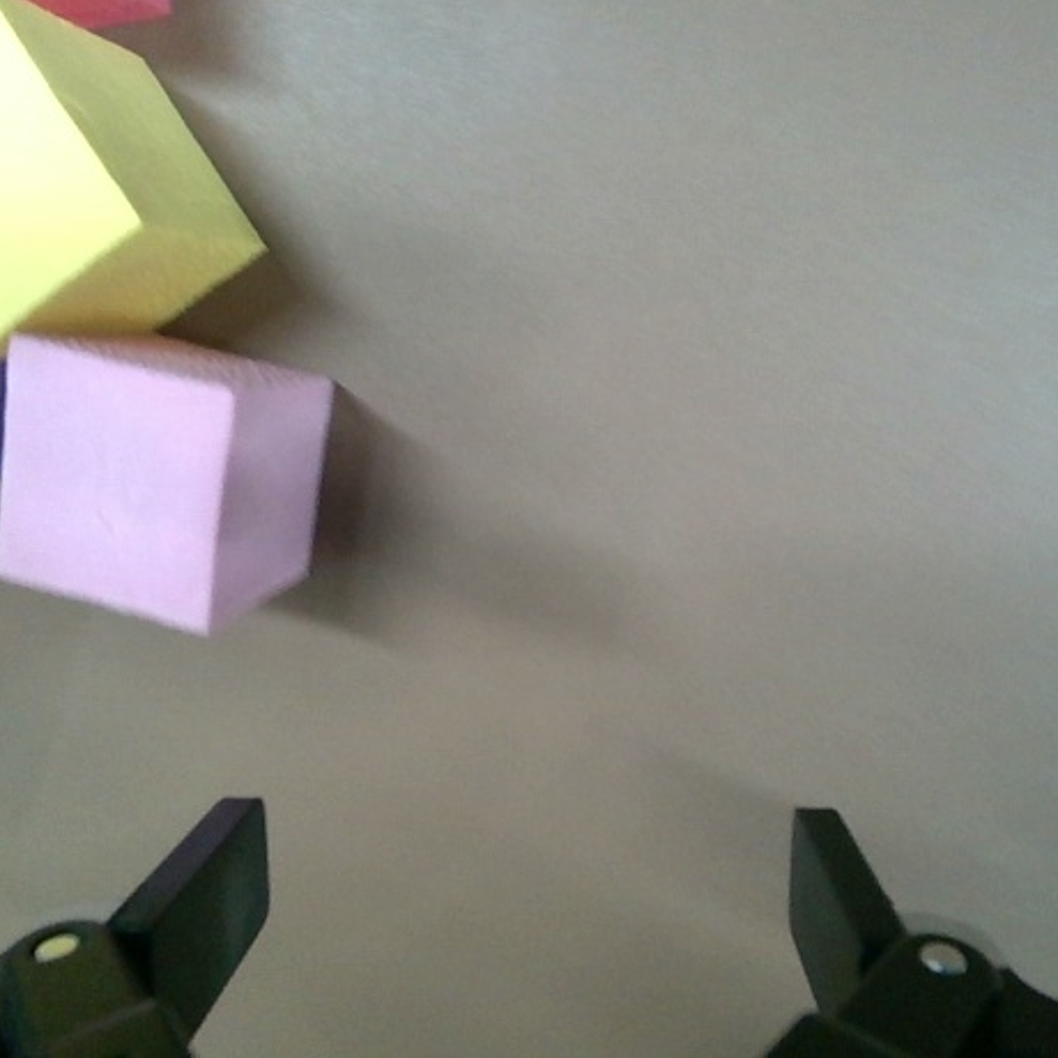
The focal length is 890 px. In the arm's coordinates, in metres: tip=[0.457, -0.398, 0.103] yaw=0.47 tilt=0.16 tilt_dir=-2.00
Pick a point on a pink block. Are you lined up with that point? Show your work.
Pink block: at (162, 458)
Where the gripper would land: (600, 649)
Gap right in the picture ~ -0.099 m
Gap up in the picture ~ 0.067 m
Picture right, in the arm's axes = (cos(yaw), sin(yaw)) = (cos(0.47), sin(0.47)) = (0.892, 0.453)
Picture up, in the arm's axes = (-sin(yaw), cos(yaw)) = (-0.453, 0.892)
Move = gap right * picture right + gap up * picture up = -0.099 * (0.892, 0.453) + 0.067 * (-0.453, 0.892) = (-0.119, 0.015) m
Goal = tip + move = (0.457, -0.398) + (-0.119, 0.015) = (0.338, -0.383) m
Distance to move = sqrt((-0.119)**2 + 0.015**2) = 0.120 m
Lined up (within 0.02 m)? 0.120 >= 0.02, so no
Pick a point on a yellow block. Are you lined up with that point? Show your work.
Yellow block: at (24, 166)
Where the gripper would land: (600, 649)
Gap right in the picture ~ -0.125 m
Gap up in the picture ~ 0.135 m
Picture right, in the arm's axes = (cos(yaw), sin(yaw)) = (cos(0.47), sin(0.47)) = (0.892, 0.453)
Picture up, in the arm's axes = (-sin(yaw), cos(yaw)) = (-0.453, 0.892)
Move = gap right * picture right + gap up * picture up = -0.125 * (0.892, 0.453) + 0.135 * (-0.453, 0.892) = (-0.173, 0.064) m
Goal = tip + move = (0.457, -0.398) + (-0.173, 0.064) = (0.284, -0.334) m
Distance to move = sqrt((-0.173)**2 + 0.064**2) = 0.184 m
Lined up (within 0.02 m)? 0.184 >= 0.02, so no
